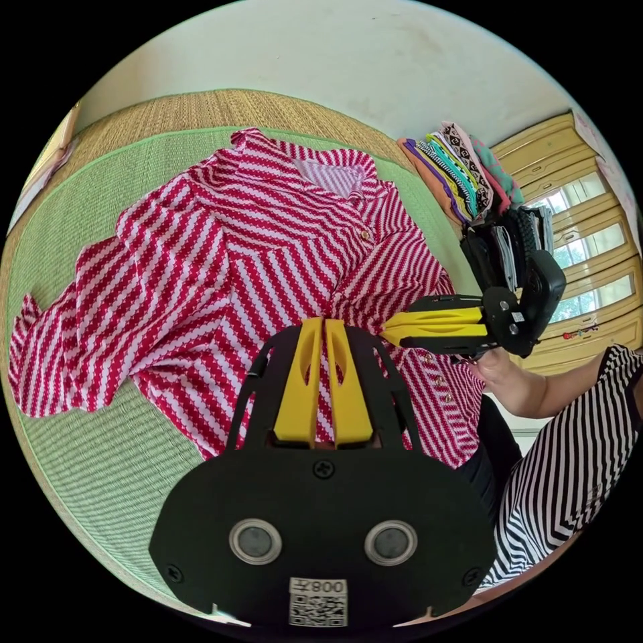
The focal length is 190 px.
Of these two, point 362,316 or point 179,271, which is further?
point 362,316

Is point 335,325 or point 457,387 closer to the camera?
point 335,325

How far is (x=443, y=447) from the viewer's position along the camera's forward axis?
230mm

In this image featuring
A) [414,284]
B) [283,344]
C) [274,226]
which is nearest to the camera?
[283,344]

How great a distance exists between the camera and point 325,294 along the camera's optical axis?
0.195 meters

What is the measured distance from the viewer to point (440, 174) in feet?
1.544

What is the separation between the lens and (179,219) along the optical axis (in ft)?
0.418

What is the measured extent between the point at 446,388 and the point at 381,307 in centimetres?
17.5

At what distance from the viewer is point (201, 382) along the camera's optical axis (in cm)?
12.4

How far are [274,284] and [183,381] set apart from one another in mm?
114

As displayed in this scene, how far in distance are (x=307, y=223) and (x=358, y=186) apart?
0.511 ft

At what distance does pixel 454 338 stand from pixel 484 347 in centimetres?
3.3

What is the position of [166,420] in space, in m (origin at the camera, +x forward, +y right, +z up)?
(0.104, -0.122, -0.071)

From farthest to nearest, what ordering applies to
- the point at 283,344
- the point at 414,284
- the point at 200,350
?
the point at 414,284, the point at 200,350, the point at 283,344

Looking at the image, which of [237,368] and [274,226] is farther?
[274,226]

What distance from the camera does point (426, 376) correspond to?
0.766 feet

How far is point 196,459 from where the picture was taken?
10.9cm

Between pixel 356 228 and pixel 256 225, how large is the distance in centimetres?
14.1

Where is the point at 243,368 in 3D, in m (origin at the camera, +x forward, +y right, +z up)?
(0.143, -0.066, -0.032)

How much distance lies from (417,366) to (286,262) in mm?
205

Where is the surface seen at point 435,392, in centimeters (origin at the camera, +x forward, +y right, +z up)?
(23.9, 16.1, -9.3)

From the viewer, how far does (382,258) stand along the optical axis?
9.98 inches

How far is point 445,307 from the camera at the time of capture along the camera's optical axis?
0.514 feet
